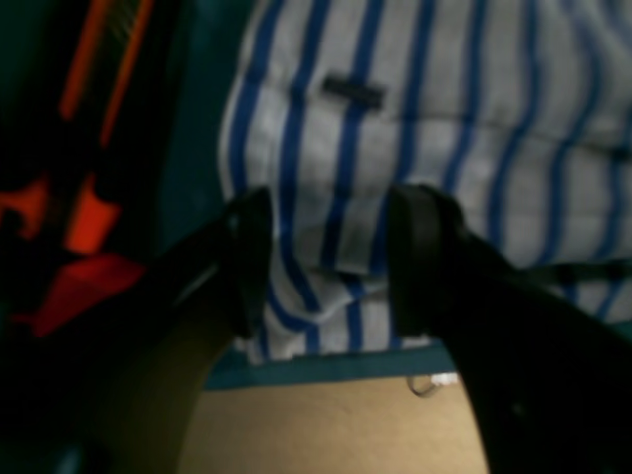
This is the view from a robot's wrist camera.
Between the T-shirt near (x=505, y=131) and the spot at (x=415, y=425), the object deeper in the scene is the spot at (x=415, y=425).
